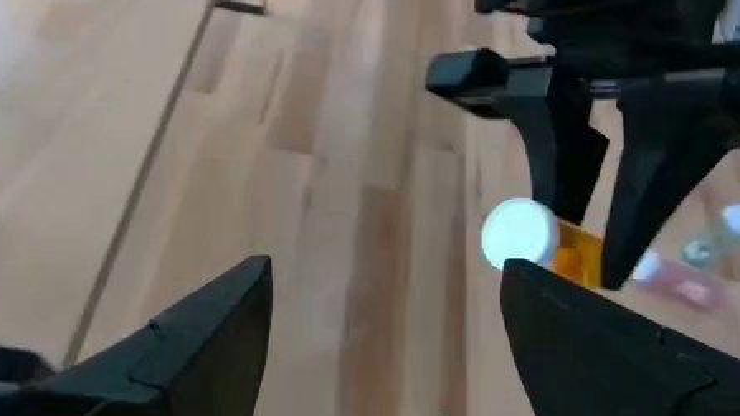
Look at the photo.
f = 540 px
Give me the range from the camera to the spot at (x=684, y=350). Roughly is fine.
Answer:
It's about 7 cm away.
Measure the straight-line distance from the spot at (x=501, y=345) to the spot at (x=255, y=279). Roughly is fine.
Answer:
Roughly 33 cm in a straight line.
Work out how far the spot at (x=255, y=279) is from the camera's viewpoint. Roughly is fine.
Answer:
Maybe 9 cm.
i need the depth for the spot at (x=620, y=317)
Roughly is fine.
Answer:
Looks like 8 cm.
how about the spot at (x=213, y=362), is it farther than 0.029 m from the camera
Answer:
yes
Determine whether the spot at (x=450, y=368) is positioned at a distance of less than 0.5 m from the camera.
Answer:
yes
